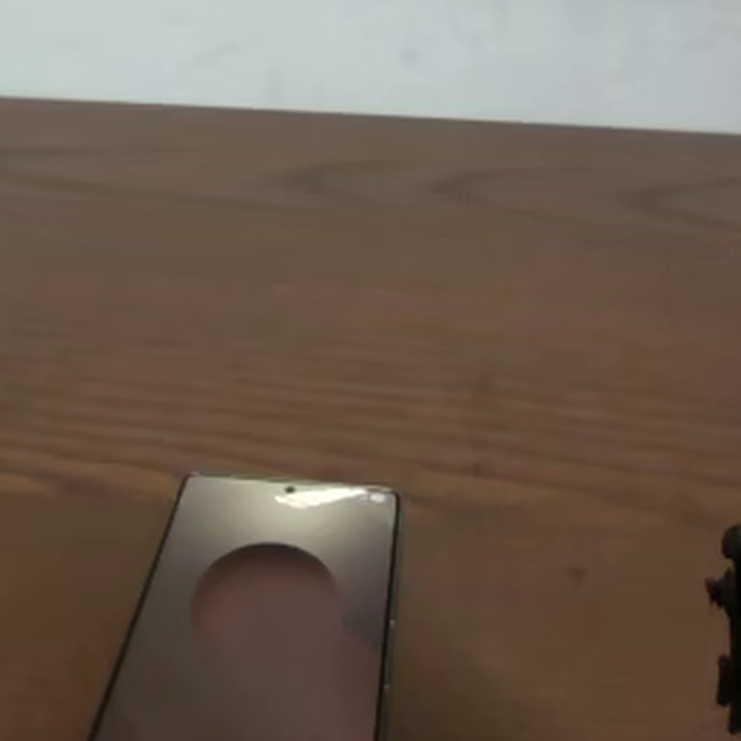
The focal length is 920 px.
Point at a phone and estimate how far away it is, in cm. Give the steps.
Pixel: (251, 675)
Edges: (136, 613), (391, 630)
Size in pixels = √((391 − 136)² + (630 − 613)²) = 256 px
Real size ≈ 7.7 cm
Depth = focal length × real size ÷ size in pixels = 920 × 7.7 ÷ 256 = 27.7 cm
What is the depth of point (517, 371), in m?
0.387
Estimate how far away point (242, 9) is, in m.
0.582
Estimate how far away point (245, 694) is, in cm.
25.1
